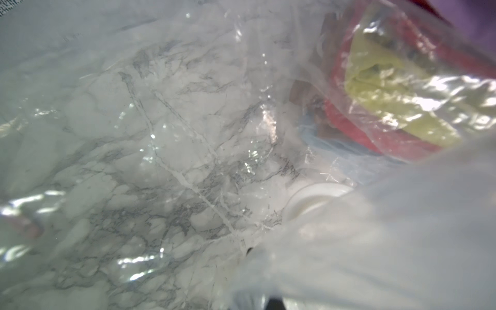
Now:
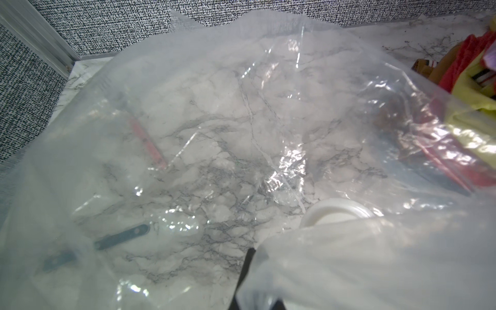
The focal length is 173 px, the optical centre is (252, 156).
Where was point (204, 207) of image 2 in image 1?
[104, 268]
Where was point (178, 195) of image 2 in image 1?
[65, 265]
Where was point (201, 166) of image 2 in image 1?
[92, 215]
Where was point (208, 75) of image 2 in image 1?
[85, 85]
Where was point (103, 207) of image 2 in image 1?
out of view
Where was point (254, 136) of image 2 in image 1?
[158, 153]
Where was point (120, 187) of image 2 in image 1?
out of view
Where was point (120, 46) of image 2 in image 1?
out of view
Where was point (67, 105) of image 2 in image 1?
out of view
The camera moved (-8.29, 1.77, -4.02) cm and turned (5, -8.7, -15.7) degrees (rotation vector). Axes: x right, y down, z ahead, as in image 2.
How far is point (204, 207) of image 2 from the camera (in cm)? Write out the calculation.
Same point in image 1: (104, 268)
Lens distortion: small, but non-square pixels can throw off triangulation
Depth by eye ≈ 22.6 cm
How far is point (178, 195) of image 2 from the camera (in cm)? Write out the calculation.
Same point in image 1: (65, 265)
Lens distortion: small, but non-square pixels can throw off triangulation
Depth by eye ≈ 23.3 cm
